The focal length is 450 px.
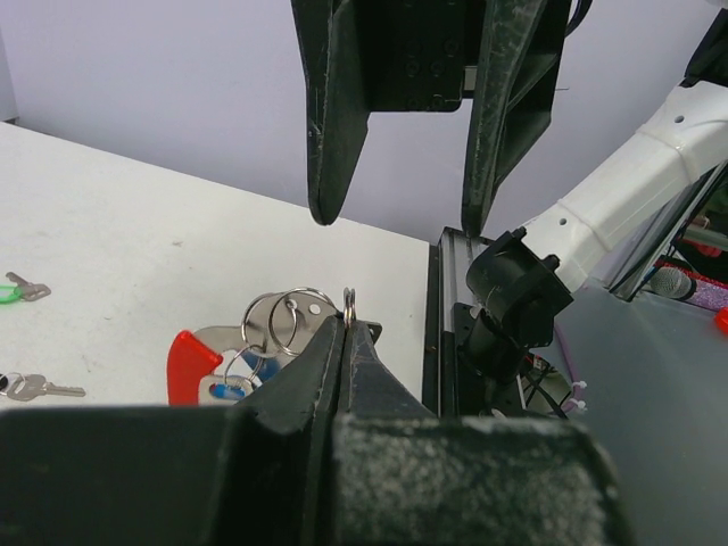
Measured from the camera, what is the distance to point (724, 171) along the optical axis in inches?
23.20

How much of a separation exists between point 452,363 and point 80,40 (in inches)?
28.00

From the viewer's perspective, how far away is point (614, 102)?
599 mm

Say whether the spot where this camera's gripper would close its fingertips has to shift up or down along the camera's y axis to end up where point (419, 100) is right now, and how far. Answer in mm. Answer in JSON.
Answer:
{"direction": "up", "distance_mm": 90}

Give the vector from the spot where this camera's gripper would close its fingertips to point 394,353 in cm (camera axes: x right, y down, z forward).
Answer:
(4.0, 6.4, 33.3)

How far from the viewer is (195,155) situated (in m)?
0.734

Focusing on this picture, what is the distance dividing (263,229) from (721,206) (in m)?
1.142

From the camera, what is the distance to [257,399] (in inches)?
3.18

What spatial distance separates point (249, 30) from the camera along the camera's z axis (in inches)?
24.46

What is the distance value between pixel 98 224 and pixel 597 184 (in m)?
0.549

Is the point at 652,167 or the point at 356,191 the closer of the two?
the point at 652,167

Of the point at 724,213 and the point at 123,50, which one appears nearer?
the point at 123,50

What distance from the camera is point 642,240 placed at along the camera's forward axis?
669 mm

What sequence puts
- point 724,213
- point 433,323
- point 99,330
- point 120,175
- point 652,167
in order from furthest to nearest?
point 724,213 > point 120,175 > point 433,323 > point 99,330 > point 652,167

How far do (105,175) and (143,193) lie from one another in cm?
7.2

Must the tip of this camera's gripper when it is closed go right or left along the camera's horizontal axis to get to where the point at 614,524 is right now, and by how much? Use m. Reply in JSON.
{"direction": "right", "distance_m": 0.022}

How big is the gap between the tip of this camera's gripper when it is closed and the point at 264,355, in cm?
3.4

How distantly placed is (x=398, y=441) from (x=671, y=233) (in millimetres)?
760

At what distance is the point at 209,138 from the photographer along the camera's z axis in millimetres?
715

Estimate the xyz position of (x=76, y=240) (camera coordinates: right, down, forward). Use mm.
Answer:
(-326, -43, 507)

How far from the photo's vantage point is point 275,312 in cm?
15.9

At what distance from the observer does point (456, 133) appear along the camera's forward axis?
65.6 cm

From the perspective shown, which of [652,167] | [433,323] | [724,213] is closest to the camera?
[652,167]

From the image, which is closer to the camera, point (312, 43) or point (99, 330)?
point (312, 43)

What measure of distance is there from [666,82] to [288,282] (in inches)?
21.73

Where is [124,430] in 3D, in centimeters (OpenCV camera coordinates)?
(-1.7, 1.1, 3.3)

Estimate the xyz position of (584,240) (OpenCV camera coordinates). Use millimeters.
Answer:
(190, -32, 381)
